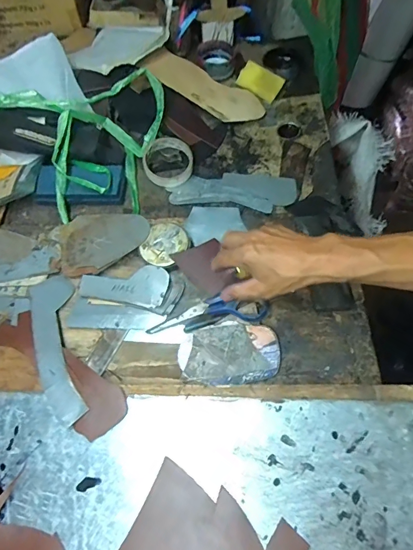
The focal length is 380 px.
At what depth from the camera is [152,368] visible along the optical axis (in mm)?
516

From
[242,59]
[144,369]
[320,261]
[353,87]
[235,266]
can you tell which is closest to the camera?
[320,261]

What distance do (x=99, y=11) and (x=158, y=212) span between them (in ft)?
1.697

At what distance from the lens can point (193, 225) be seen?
0.607 meters

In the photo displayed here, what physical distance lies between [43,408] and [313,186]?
52.5cm

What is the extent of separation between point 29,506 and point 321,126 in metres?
0.731

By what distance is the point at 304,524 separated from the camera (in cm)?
40.2

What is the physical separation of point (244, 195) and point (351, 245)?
27.9 cm

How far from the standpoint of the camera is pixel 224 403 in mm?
461

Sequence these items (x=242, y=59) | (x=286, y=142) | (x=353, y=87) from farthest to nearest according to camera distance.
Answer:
(x=353, y=87) → (x=242, y=59) → (x=286, y=142)

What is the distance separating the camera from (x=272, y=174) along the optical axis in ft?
2.197

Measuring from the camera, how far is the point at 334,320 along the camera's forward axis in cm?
52.2

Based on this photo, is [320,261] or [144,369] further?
[144,369]

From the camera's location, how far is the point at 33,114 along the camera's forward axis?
67.7 centimetres

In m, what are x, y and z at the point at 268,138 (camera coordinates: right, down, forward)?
(0.114, -0.251, 0.702)

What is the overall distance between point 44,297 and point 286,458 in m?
0.398

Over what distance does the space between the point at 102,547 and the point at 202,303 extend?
303mm

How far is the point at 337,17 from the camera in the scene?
65.0 centimetres

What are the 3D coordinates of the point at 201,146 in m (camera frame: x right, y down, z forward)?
(-0.010, -0.234, 0.693)

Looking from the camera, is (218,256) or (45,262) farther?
(45,262)

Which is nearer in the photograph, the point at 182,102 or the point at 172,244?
the point at 172,244

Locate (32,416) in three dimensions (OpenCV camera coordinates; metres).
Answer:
(-0.216, 0.176, 0.475)

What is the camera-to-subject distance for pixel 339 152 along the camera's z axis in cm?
98.8
